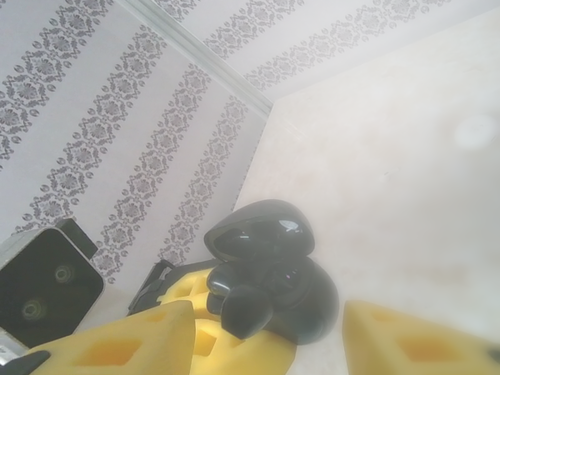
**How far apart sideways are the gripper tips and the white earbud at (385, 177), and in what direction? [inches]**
Roughly 7.1 inches right.

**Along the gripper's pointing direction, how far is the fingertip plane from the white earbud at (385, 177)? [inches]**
15.3 inches forward.

